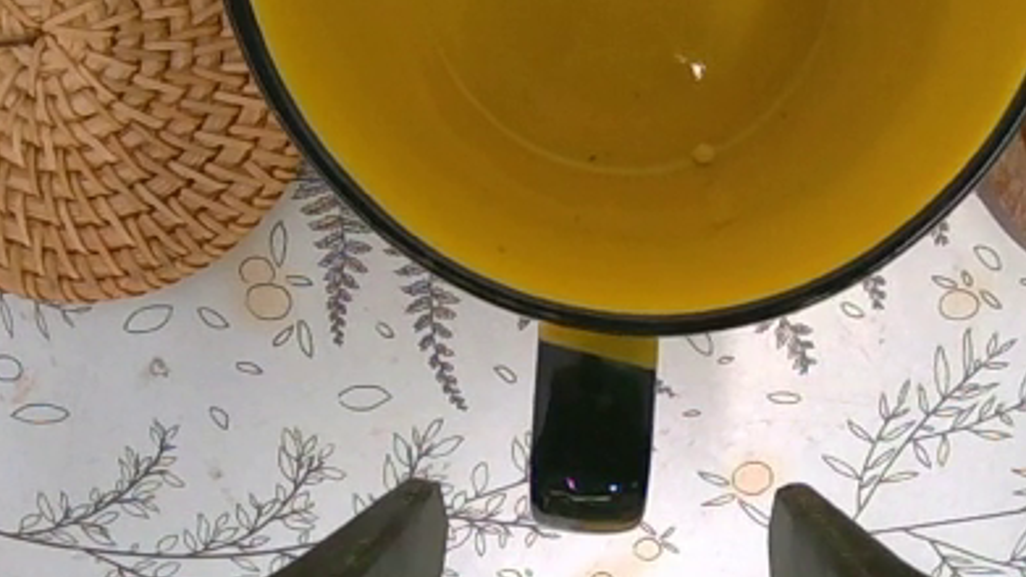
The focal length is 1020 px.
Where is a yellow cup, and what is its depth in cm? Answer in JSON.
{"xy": [649, 22], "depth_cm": 17.0}
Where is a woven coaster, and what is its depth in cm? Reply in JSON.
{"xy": [19, 79], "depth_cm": 18.3}
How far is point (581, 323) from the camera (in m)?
0.110
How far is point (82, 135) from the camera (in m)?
0.186
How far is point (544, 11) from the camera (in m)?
0.167
